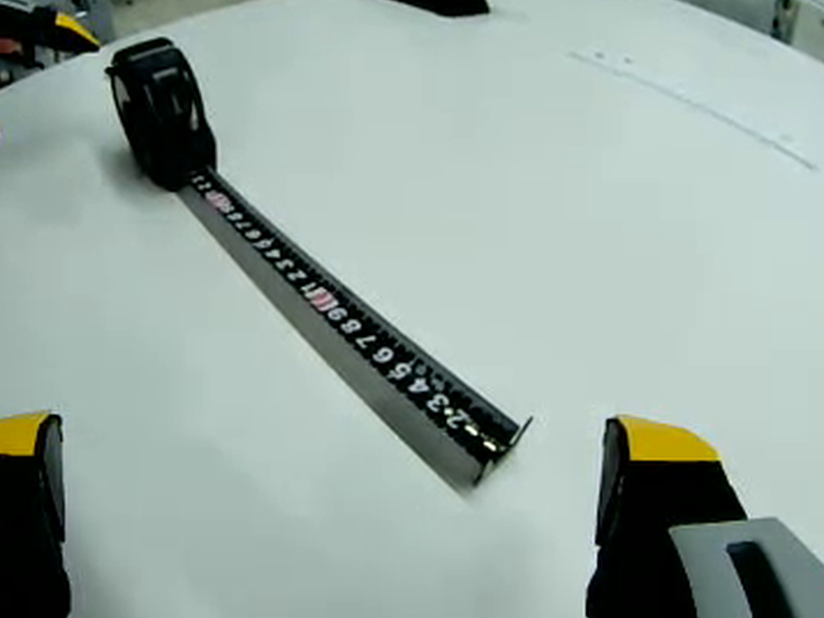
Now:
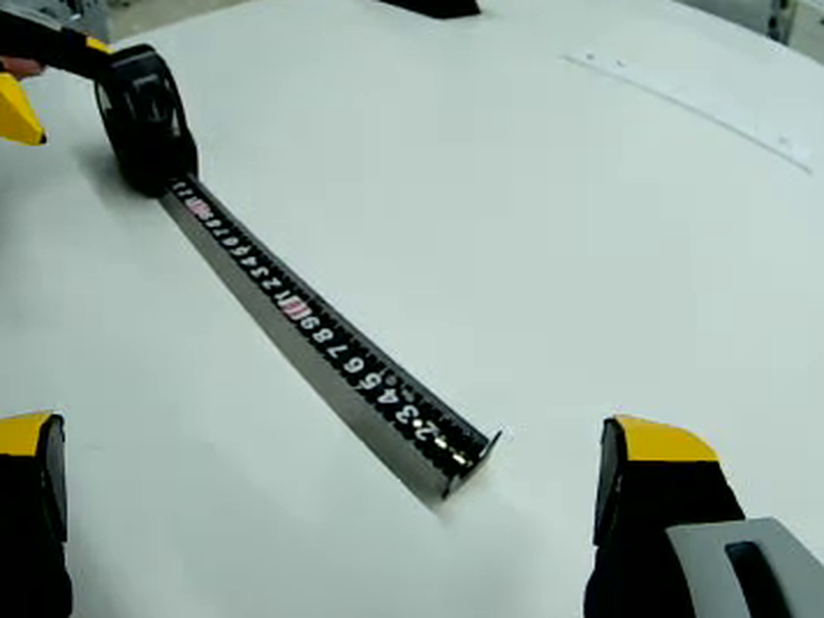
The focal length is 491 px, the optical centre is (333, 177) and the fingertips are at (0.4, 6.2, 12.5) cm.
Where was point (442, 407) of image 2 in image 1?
[472, 394]
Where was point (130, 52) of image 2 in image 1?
[149, 45]
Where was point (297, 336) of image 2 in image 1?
[325, 327]
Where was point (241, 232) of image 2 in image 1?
[264, 225]
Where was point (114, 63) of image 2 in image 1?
[132, 57]
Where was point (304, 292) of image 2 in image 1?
[330, 284]
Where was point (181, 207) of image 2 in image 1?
[201, 200]
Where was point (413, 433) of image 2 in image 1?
[444, 422]
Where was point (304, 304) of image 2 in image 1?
[330, 295]
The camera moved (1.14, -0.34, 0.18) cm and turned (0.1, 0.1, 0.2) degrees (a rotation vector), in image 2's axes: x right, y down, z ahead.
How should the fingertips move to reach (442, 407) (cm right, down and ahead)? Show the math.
Same point in image 1: (472, 394)
Lens distortion: too large to triangulate
Estimated depth ≈ 16.2 cm
Right of the camera ≈ 4.0 cm
Down from the camera ≈ 8.4 cm
Offset = (right, down, depth) - fingertips = (4.0, 8.4, 16.2) - (0.4, 6.2, 12.5) = (3.6, 2.2, 3.7) cm
Would the fingertips close on that exact spot? no
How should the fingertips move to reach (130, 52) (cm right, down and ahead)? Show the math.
Same point in image 1: (149, 45)
Lens distortion: too large to triangulate
Estimated depth ≈ 28.7 cm
Right of the camera ≈ -12.9 cm
Down from the camera ≈ -8.0 cm
Offset = (right, down, depth) - fingertips = (-12.9, -8.0, 28.7) - (0.4, 6.2, 12.5) = (-13.3, -14.2, 16.2) cm
Would the fingertips close on that exact spot? no
